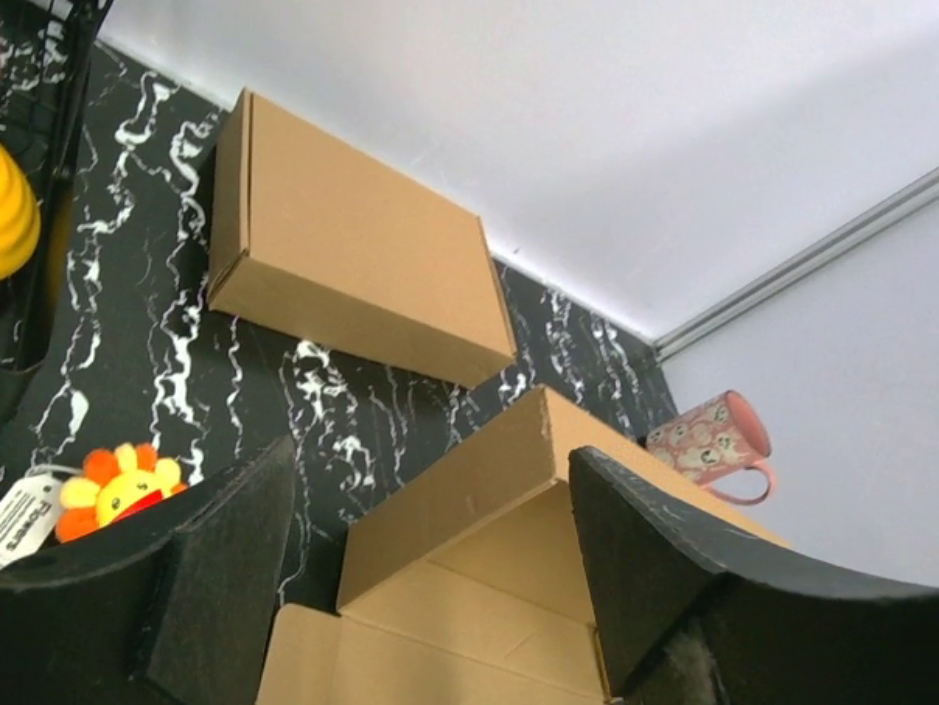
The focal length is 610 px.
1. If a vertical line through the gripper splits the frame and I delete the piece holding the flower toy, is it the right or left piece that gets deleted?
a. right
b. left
b
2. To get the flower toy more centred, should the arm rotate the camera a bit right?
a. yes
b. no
b
